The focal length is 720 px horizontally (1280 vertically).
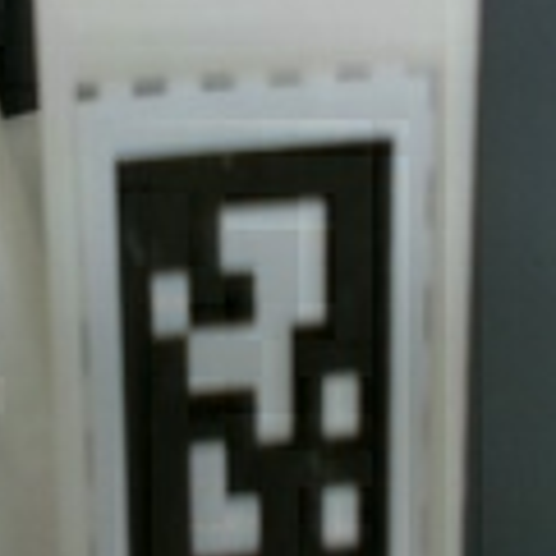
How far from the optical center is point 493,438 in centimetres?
22.9

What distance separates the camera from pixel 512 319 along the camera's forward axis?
0.733 ft

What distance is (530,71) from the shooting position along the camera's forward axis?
211 millimetres

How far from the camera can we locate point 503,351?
0.23 metres

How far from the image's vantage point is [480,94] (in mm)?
210

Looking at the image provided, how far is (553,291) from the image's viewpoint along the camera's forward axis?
0.22 meters

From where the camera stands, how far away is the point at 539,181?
0.22m

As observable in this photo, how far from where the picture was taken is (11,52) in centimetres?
18.4

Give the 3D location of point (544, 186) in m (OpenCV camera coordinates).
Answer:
(0.075, -0.015, 0.218)

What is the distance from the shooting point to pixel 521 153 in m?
0.21
